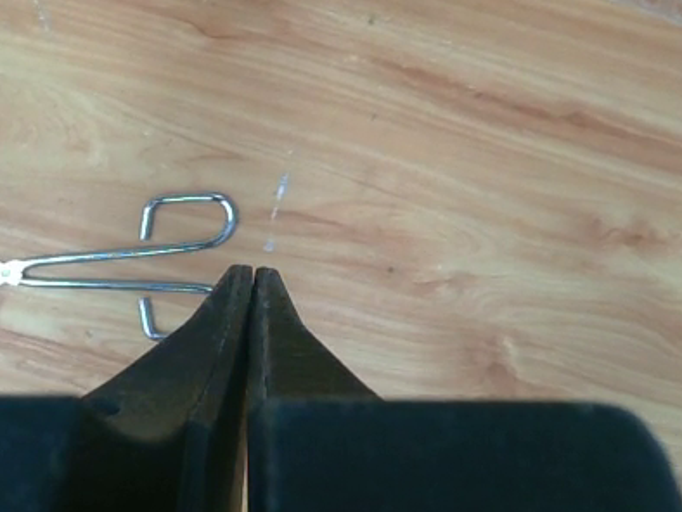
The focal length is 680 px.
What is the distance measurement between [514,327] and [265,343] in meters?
0.285

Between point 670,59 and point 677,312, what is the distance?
0.138 metres

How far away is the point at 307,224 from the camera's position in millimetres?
355

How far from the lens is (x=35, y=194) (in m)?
0.340

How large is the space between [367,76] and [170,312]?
163mm

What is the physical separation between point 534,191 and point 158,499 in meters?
0.343

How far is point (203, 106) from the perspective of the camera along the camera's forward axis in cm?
35.1

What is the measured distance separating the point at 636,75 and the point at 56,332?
1.118 ft

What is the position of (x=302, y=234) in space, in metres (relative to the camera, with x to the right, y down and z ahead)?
(-0.021, -0.012, 0.355)

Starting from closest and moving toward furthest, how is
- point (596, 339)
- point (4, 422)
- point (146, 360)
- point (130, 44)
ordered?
point (4, 422) < point (146, 360) < point (130, 44) < point (596, 339)

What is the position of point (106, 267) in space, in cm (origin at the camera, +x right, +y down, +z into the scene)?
(-12.2, 0.6, 34.3)

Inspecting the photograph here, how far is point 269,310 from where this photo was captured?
11.6 centimetres

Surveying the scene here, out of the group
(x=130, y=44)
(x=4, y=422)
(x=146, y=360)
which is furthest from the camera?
(x=130, y=44)

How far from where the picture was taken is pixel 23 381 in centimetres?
33.8

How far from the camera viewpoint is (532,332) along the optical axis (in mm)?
366

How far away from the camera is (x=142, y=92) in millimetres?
347

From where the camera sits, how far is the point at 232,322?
110 millimetres

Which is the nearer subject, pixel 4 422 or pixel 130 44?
pixel 4 422

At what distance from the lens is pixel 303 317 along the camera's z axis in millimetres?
353

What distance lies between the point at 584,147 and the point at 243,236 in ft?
0.623

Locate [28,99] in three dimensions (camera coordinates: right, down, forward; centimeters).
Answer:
(-16.7, -8.3, 34.1)

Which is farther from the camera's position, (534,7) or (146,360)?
(534,7)
